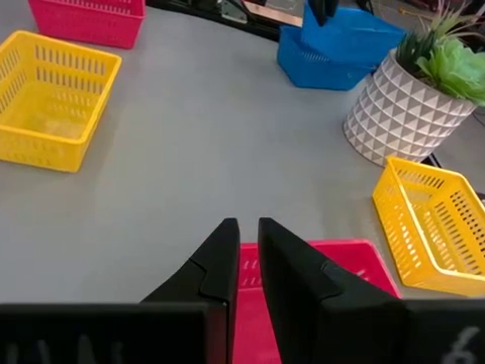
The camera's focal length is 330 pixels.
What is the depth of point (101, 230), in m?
0.286
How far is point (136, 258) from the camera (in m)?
0.278
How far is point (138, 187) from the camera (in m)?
0.326
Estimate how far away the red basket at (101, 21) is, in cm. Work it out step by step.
Real size ~ 13.4 cm
Opposite edges: (37, 24), (140, 24)
Size in the image = 140 - 37 = 103 px
Depth = focal length * real size / size in the image = 330 * 13.4 / 103 = 42.9 cm
